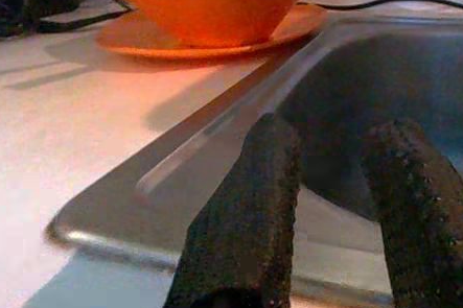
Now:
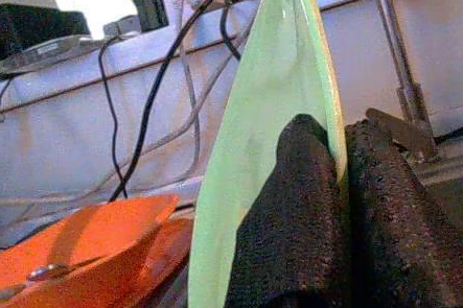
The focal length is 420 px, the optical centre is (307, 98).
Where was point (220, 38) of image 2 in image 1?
out of view
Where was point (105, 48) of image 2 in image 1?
out of view
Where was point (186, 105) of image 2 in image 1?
out of view
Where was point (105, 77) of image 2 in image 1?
out of view
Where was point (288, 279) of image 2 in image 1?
on the gripper
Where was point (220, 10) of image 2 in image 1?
out of view
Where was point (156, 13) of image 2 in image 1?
out of view
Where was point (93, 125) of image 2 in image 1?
out of view
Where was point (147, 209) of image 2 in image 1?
out of view
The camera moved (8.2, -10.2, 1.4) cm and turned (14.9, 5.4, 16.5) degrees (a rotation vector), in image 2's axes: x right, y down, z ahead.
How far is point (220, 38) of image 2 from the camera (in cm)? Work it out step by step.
Same point in image 1: out of view, so can't triangulate
Depth by eye: about 49.6 cm
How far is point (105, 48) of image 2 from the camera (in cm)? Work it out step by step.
Same point in image 1: out of view, so can't triangulate
Depth by eye: about 51.7 cm
